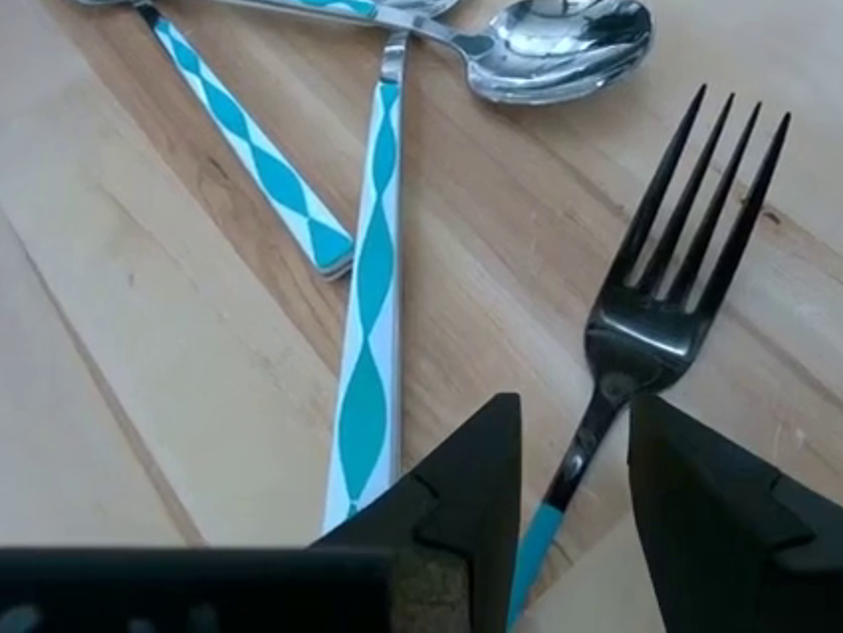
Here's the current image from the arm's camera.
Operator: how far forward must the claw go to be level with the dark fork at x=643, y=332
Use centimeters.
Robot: 3.4
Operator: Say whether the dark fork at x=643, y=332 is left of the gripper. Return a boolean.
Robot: false
